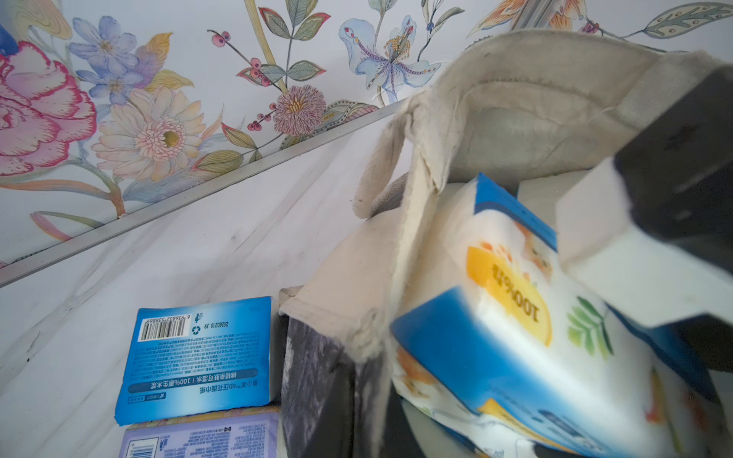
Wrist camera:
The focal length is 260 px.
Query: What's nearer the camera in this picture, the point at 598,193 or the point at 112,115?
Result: point at 598,193
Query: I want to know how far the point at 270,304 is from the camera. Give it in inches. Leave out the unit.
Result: 10.6
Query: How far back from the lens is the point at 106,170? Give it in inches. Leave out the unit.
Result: 12.6
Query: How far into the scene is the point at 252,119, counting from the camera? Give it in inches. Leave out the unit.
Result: 14.8
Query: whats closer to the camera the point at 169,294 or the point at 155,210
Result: point at 169,294
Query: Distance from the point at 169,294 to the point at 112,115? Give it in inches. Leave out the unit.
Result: 8.0
